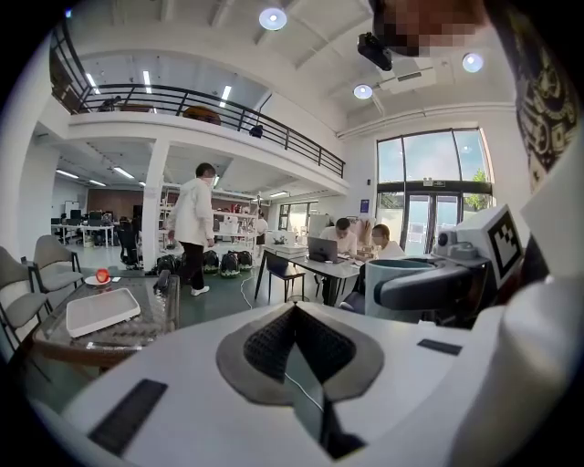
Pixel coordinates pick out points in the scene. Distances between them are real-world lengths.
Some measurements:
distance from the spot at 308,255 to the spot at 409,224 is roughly 3.66 meters
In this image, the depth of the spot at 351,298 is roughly 1.13 meters.
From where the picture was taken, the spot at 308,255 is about 1.40 meters away.
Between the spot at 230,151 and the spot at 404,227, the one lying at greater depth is the spot at 404,227.
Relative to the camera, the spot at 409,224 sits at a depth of 3.22 meters.
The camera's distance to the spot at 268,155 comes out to 2.80 meters.
